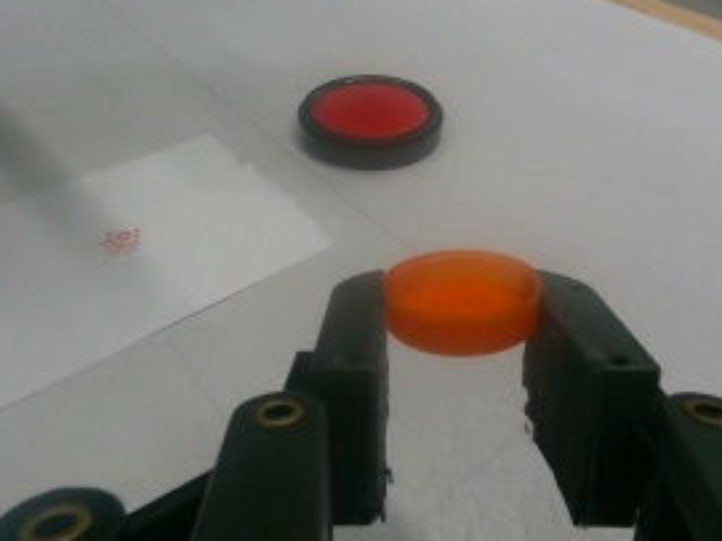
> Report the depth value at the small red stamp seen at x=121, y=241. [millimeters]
230 mm.
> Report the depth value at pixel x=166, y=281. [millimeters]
213 mm.
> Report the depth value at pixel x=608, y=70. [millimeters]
334 mm.
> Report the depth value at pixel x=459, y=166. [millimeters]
264 mm.
